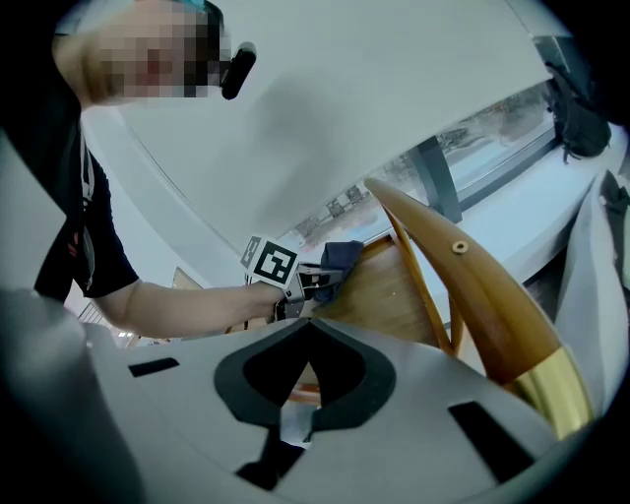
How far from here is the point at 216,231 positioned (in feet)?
2.22

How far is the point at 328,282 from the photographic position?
11.08 inches

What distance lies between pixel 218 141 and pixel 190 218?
40.4 cm

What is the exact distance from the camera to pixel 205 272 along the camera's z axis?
57.9cm

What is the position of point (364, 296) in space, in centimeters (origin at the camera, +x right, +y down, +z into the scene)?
(9.3, 9.3, 25.2)

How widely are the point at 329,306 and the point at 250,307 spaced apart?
157mm

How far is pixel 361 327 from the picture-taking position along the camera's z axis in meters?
0.21

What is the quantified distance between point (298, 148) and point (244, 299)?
439 mm

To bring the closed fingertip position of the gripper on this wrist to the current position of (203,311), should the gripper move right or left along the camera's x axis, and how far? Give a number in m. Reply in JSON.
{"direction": "left", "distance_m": 0.160}

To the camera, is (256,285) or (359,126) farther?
(359,126)

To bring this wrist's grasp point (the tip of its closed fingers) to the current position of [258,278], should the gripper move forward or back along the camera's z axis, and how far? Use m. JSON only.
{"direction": "forward", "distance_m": 0.099}

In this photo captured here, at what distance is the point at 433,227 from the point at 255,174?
21.71 inches

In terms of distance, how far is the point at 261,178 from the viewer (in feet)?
1.60

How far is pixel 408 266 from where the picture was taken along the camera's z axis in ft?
0.74

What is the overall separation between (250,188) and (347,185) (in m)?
0.36

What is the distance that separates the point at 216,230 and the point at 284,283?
25.65 inches

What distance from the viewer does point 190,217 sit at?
0.61 metres

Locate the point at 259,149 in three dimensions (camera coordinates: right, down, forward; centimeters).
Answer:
(-17.8, -32.2, 42.9)

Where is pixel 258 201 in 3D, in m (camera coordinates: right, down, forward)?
(-0.211, -0.172, 0.544)

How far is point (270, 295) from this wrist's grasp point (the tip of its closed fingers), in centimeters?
13.7

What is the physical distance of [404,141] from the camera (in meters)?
0.33

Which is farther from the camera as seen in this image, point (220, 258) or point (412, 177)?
point (220, 258)

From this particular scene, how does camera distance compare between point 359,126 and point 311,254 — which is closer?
point 359,126

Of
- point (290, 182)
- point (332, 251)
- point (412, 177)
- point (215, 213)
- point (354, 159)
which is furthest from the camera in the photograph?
point (215, 213)

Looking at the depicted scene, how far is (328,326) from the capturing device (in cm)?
9.1

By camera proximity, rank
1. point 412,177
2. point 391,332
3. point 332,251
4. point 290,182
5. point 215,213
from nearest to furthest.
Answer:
point 391,332, point 332,251, point 290,182, point 412,177, point 215,213

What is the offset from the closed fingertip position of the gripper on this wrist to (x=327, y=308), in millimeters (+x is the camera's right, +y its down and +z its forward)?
(37, 78, 188)
